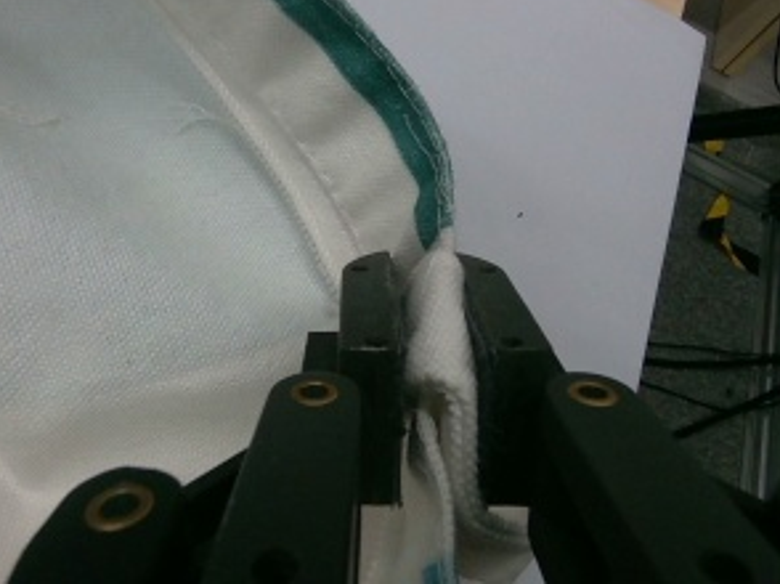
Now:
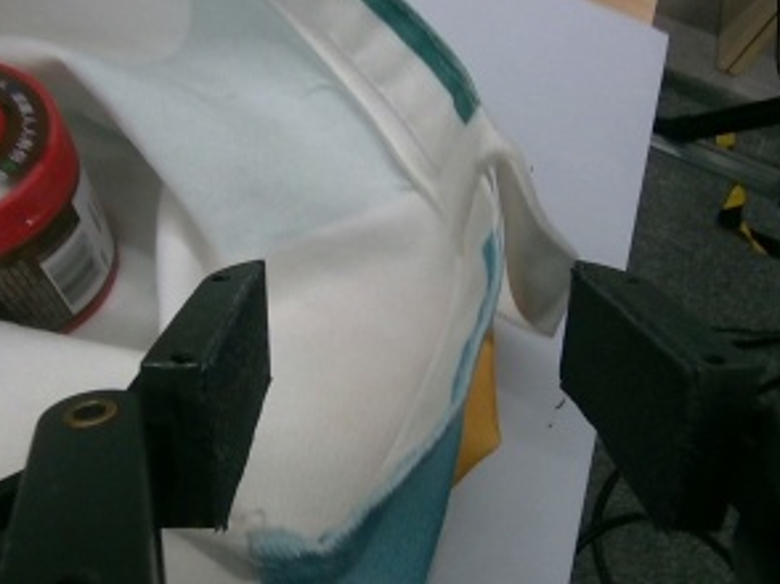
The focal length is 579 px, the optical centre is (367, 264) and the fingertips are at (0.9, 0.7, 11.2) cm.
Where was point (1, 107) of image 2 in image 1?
out of view
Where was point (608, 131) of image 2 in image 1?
[637, 152]
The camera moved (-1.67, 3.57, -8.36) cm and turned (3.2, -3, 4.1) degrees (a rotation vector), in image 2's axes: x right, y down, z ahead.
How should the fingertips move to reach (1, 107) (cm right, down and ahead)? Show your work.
Match in image 1: out of view, so can't triangulate
Estimated depth ≈ 16.0 cm
Right of the camera = (x - centre x) * depth / focal length = (1 - 367) * 16.0 / 579 = -10.1 cm
Down from the camera = (y - centre y) * depth / focal length = (107 - 264) * 16.0 / 579 = -4.3 cm
From the fingertips = (right, down, depth) - fingertips = (-10.1, -4.3, 16.0) - (0.9, 0.7, 11.2) = (-11.0, -5.0, 4.8) cm
Between the fingers? no
